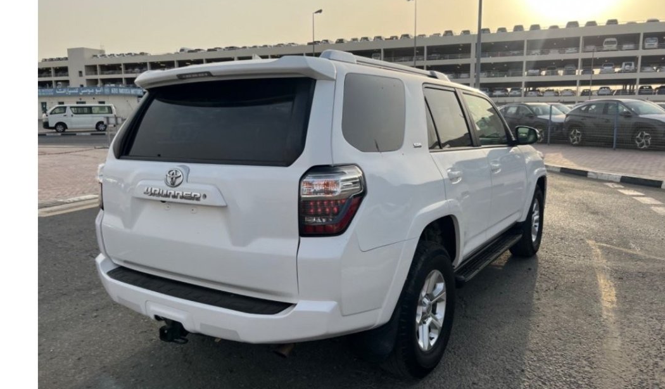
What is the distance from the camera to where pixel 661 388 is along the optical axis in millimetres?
2686

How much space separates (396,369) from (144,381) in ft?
4.93

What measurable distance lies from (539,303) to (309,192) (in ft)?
8.86

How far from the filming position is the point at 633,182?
392 inches

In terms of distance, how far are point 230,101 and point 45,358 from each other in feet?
7.04

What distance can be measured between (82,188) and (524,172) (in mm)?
8619

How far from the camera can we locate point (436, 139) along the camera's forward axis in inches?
125

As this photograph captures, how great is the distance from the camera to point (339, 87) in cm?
243

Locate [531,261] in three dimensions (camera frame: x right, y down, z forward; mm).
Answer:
(2170, 734, 5032)

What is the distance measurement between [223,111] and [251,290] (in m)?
0.97

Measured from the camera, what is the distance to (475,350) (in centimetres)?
317

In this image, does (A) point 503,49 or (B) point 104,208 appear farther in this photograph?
(A) point 503,49

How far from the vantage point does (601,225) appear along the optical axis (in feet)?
21.2

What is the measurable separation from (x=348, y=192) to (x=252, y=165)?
502mm

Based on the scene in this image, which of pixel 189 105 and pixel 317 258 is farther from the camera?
pixel 189 105

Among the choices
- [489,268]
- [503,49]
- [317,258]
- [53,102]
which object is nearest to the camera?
[317,258]

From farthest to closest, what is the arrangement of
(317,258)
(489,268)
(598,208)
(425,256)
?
(598,208), (489,268), (425,256), (317,258)

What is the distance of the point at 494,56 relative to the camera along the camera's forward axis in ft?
238

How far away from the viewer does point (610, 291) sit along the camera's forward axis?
415cm

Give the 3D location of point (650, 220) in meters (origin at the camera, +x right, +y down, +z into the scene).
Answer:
(4.73, 0.38, 6.75)

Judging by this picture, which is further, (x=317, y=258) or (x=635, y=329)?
(x=635, y=329)

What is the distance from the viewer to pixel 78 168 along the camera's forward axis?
12861 mm

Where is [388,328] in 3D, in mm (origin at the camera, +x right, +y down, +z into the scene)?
(307, 731, 2573)
